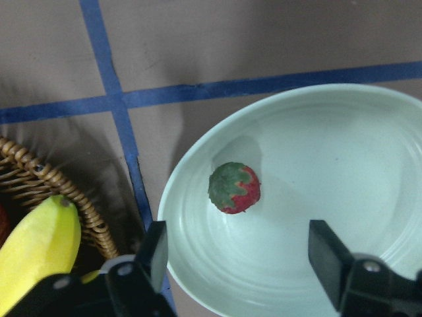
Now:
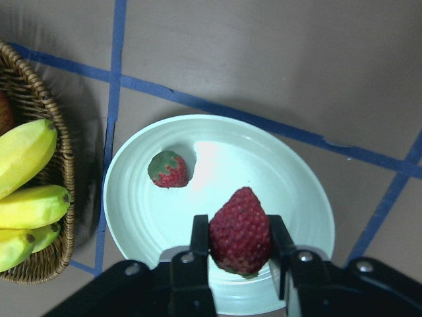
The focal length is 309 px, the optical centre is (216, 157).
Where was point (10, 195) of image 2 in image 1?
hidden
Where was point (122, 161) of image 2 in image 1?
[171, 203]
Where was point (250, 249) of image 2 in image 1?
out of view
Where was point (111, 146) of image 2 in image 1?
[143, 189]
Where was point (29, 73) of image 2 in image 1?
[2, 144]
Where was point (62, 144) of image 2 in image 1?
[88, 217]
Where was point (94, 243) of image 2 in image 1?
hidden
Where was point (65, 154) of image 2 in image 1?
[96, 227]
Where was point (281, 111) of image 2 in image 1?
[359, 52]
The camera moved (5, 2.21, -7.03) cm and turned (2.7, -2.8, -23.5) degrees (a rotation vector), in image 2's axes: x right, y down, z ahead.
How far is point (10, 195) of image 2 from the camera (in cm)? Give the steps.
Match in image 1: hidden, so can't triangulate
Depth by eye: about 26.2 cm
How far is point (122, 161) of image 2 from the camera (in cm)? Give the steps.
Match in image 1: (171, 203)
Lens distortion: small
Corrected for the turn = (171, 203) rotated by (-2.7, 2.8, 23.5) degrees = (168, 198)
Parallax in x = 168 - 122 = 46 px
Pixels from centre = 168 - 216 = -48 px
Depth = (focal length * move right - pixels from centre * move ahead) / parallax = (309 * 5 - (-48) * (-7.03)) / 46 = (1545 - 337.44) / 46 = 1207.56 / 46 = 26.3 cm
